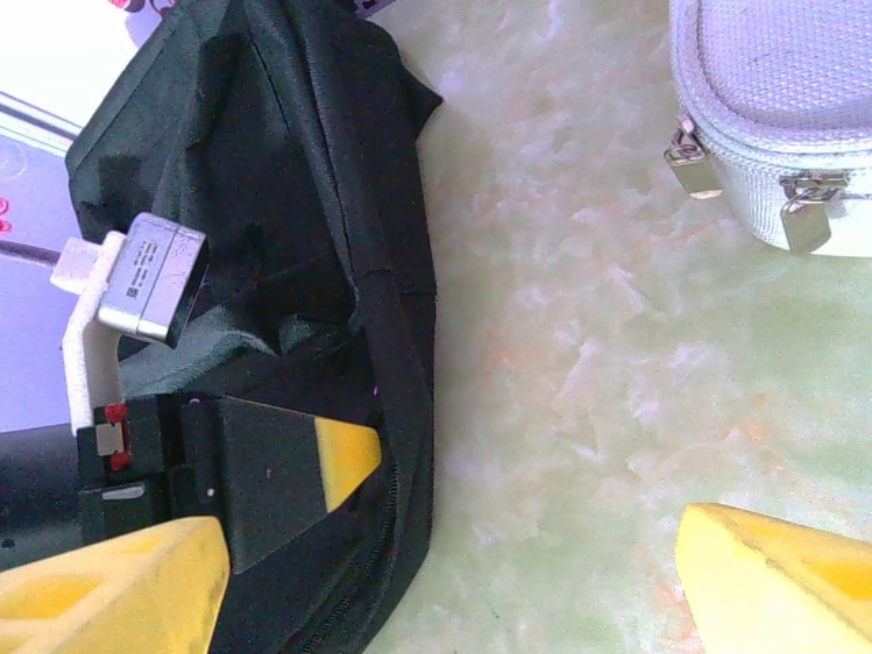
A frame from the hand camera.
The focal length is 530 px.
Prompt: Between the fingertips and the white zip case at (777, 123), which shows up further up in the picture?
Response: The white zip case at (777, 123) is further up in the picture.

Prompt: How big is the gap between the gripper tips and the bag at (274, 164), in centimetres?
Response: About 25 cm from the bag at (274, 164).

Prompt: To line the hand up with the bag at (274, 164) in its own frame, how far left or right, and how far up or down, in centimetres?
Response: Go 9 cm left and 3 cm up.

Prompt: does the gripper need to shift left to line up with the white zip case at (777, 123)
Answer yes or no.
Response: No.

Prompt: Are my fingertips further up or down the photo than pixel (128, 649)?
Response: The fingertips are further up in the photo.

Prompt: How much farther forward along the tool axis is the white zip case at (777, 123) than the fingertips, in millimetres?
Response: The white zip case at (777, 123): 60 mm.

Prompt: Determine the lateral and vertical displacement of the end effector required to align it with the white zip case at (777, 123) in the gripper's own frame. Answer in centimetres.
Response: Move 8 cm right and 6 cm up.

